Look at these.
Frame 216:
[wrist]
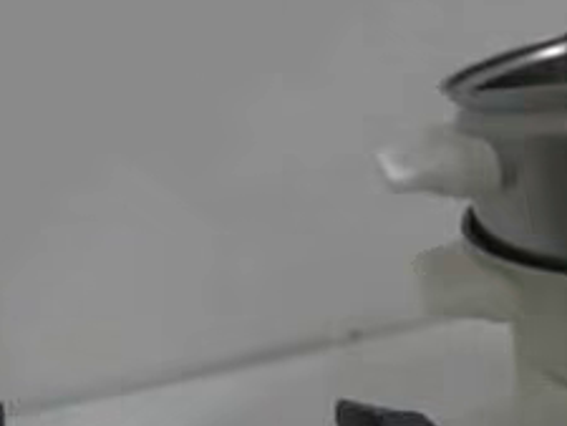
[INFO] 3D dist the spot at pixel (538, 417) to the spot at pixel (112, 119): 41 centimeters
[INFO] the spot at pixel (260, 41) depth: 68 centimeters
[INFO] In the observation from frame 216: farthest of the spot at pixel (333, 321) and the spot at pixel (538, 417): the spot at pixel (333, 321)
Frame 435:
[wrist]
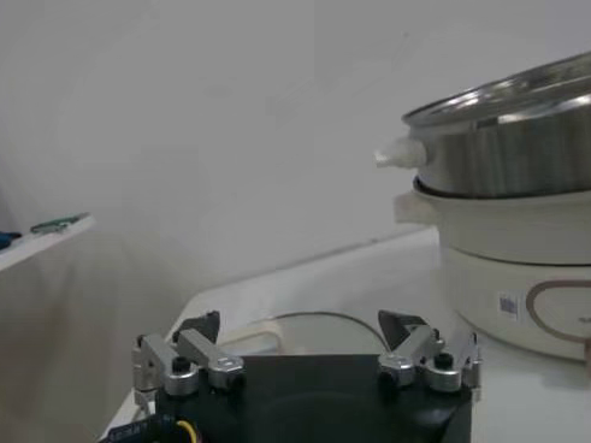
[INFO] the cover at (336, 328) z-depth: 49 centimeters
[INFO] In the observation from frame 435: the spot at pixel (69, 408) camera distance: 88 centimeters
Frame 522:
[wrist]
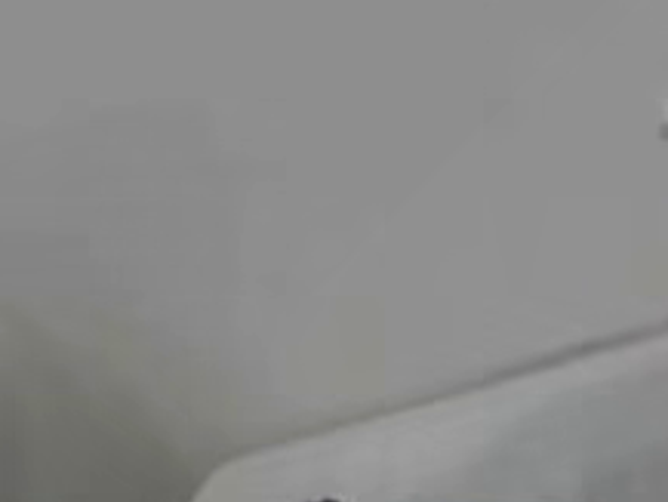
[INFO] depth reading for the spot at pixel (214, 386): 79 centimeters
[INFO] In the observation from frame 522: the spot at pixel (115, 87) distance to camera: 75 centimeters
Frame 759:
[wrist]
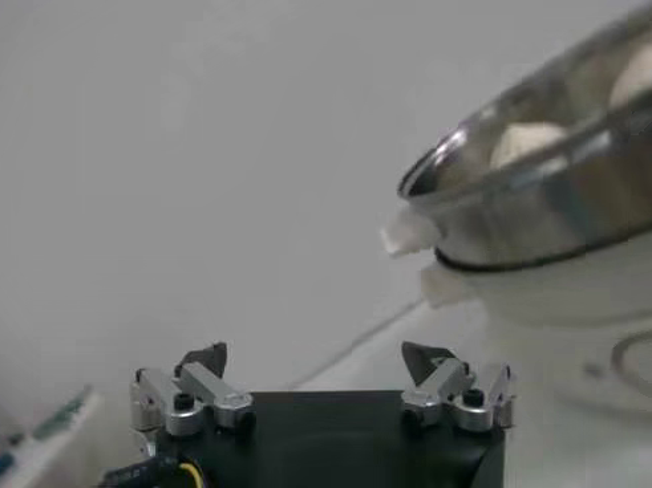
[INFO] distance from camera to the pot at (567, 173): 26 centimeters
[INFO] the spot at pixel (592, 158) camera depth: 25 centimeters
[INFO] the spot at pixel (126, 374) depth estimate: 71 centimeters
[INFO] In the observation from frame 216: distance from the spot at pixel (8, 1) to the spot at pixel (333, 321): 38 centimeters
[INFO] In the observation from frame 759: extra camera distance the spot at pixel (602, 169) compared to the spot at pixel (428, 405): 10 centimeters
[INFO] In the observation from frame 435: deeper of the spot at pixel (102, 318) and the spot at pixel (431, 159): the spot at pixel (102, 318)
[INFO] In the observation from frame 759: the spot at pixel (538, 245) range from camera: 29 centimeters
